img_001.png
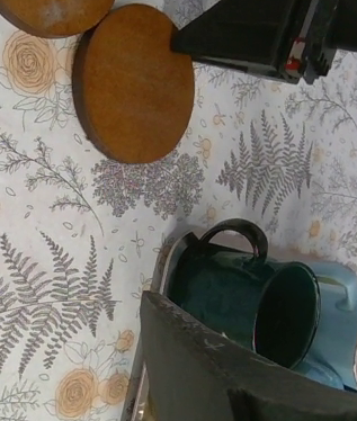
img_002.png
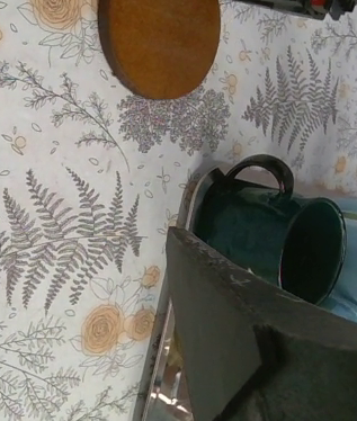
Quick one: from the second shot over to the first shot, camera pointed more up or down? Up
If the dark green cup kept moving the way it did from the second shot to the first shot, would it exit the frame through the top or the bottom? The bottom
